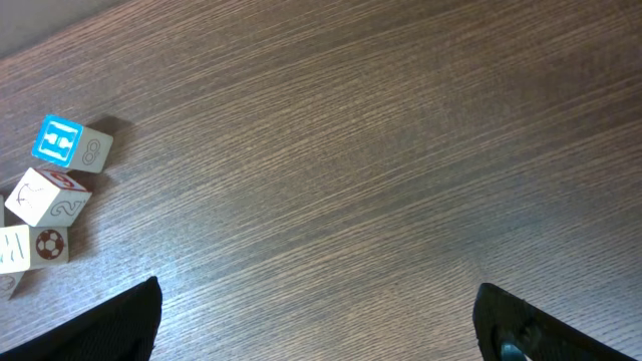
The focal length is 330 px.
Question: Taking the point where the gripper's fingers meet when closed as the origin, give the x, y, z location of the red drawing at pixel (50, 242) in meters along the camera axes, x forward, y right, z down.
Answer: (0.129, -0.185, 0.009)

